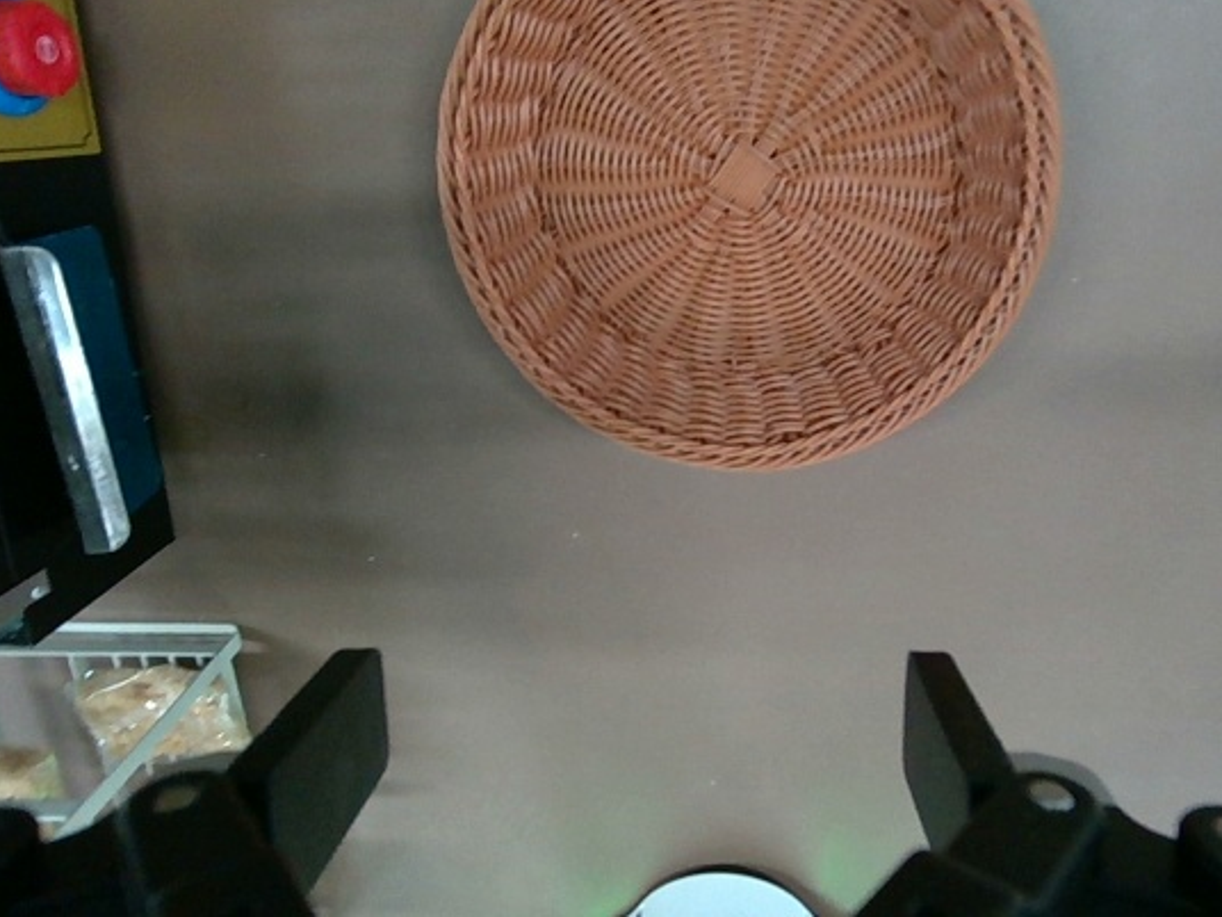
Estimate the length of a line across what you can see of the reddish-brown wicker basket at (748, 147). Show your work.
Real size ≈ 29.0 cm
Edge pixels: (438, 153), (1056, 153)
Apparent size = 1056 − 438 = 618 px
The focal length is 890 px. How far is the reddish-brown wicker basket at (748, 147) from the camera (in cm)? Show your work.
Distance = focal length × real size ÷ apparent size = 890 × 29.0 ÷ 618 = 41.8 cm
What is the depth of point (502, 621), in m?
0.576
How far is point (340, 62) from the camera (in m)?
0.459
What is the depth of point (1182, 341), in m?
0.487
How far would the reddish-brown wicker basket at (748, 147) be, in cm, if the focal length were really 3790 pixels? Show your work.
Distance = focal length × real size ÷ apparent size = 3790 × 29.0 ÷ 618 = 177.8 cm
